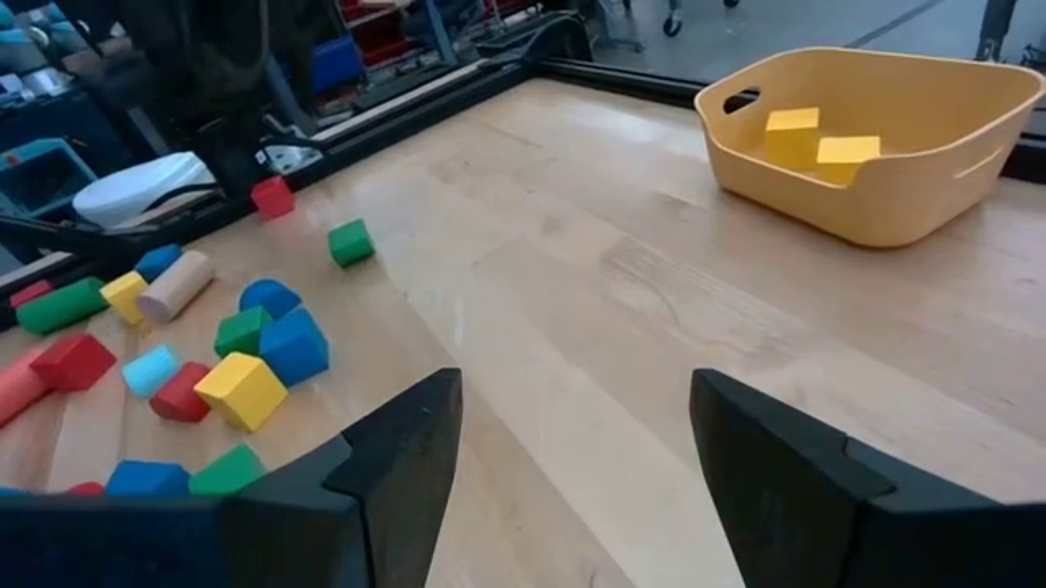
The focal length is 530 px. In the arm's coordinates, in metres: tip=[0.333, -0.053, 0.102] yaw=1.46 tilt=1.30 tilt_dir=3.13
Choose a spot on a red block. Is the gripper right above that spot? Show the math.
Red block: pixel (71, 366)
Spot straight below the gripper: below the picture
Error right in the picture ≈ -0.373 m
Error up in the picture ≈ 0.189 m
Picture right, in the arm's axes = (cos(yaw), sin(yaw)) = (cos(1.46), sin(1.46)) = (0.111, 0.994)
Picture up, in the arm's axes = (-sin(yaw), cos(yaw)) = (-0.994, 0.111)
Move = error right × picture right + error up × picture up = -0.373 × (0.111, 0.994) + 0.189 × (-0.994, 0.111) = (-0.229, -0.350) m
New position = tip + move = (0.333, -0.053) + (-0.229, -0.350) = (0.104, -0.403) m
Length of the move = √((-0.229)² + (-0.350)²) = 0.418 m
Lined up (within 0.02 m)? 0.418 ≥ 0.02, so no
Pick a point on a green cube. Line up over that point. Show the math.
Green cube: pixel (350, 245)
Spot straight below the gripper: below the picture
Error right in the picture ≈ -0.181 m
Error up in the picture ≈ 0.271 m
Picture right, in the arm's axes = (cos(yaw), sin(yaw)) = (cos(1.46), sin(1.46)) = (0.111, 0.994)
Picture up, in the arm's axes = (-sin(yaw), cos(yaw)) = (-0.994, 0.111)
Move = error right × picture right + error up × picture up = -0.181 × (0.111, 0.994) + 0.271 × (-0.994, 0.111) = (-0.289, -0.150) m
New position = tip + move = (0.333, -0.053) + (-0.289, -0.150) = (0.044, -0.203) m
Length of the move = √((-0.289)² + (-0.150)²) = 0.326 m
Already lined up (within 0.02 m)? 0.326 ≥ 0.02, so no
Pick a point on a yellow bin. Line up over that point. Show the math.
Yellow bin: pixel (945, 106)
Spot straight below the gripper: below the picture
Error right in the picture ≈ 0.204 m
Error up in the picture ≈ 0.221 m
Picture right, in the arm's axes = (cos(yaw), sin(yaw)) = (cos(1.46), sin(1.46)) = (0.111, 0.994)
Picture up, in the arm's axes = (-sin(yaw), cos(yaw)) = (-0.994, 0.111)
Move = error right × picture right + error up × picture up = 0.204 × (0.111, 0.994) + 0.221 × (-0.994, 0.111) = (-0.197, 0.227) m
New position = tip + move = (0.333, -0.053) + (-0.197, 0.227) = (0.136, 0.174) m
Length of the move = √((-0.197)² + 0.227²) = 0.301 m
Already lined up (within 0.02 m)? 0.301 ≥ 0.02, so no
